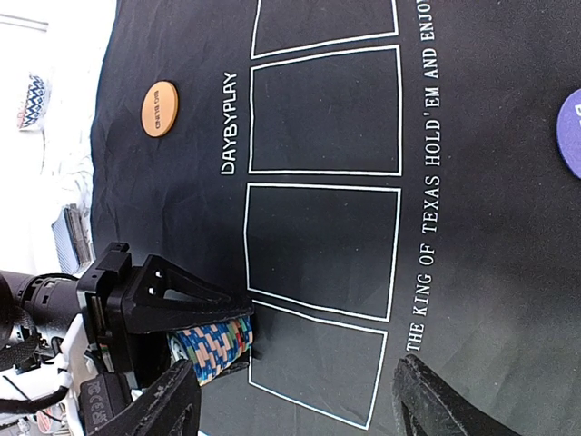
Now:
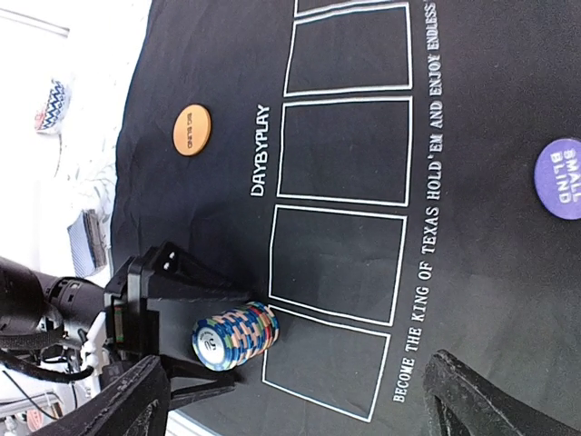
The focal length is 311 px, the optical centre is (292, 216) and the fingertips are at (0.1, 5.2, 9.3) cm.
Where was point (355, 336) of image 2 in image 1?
[347, 334]
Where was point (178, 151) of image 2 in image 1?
[147, 133]
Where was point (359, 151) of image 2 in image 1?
[340, 113]
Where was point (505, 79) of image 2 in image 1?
[510, 18]
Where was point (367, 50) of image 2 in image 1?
out of view
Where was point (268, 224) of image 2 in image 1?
[240, 206]
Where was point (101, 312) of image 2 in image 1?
[77, 314]
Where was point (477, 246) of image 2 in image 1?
[488, 223]
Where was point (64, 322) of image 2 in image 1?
[38, 329]
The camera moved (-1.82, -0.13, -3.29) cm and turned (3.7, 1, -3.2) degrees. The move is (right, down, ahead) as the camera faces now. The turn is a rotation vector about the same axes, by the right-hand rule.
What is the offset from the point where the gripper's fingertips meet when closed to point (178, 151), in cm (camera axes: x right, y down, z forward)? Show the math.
Match in image 1: (147, 133)
Lens distortion: too large to triangulate
Estimated depth ≈ 28.7 cm
Right of the camera ≈ -11.2 cm
Down from the camera ≈ -6.4 cm
Offset = (right, down, depth) - fingertips = (-11.2, -6.4, 28.7) - (0.1, 5.2, 9.3) = (-11.3, -11.6, 19.4) cm
If I closed now, would that point be between the fingertips? no
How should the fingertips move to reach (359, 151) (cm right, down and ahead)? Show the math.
Match in image 1: (340, 113)
Lens distortion: small
With the camera's turn undone = (340, 113) rotated by (-3.7, -1, 3.2) degrees = (339, 138)
Shift in x = 339 - 359 = -20 px
Pixels from centre = 339 - 292 = 47 px
Depth = (focal length * move right - pixels from centre * move ahead) / shift = (311 * (-1.82) - 47 * (-3.29)) / (-20) = (-566.02 - (-154.63)) / (-20) = -411.39 / (-20) = 20.6 cm
Right of the camera ≈ 4.6 cm
Down from the camera ≈ -4.5 cm
Offset = (right, down, depth) - fingertips = (4.6, -4.5, 20.6) - (0.1, 5.2, 9.3) = (4.5, -9.7, 11.3) cm
If I closed now, would that point be between the fingertips? no
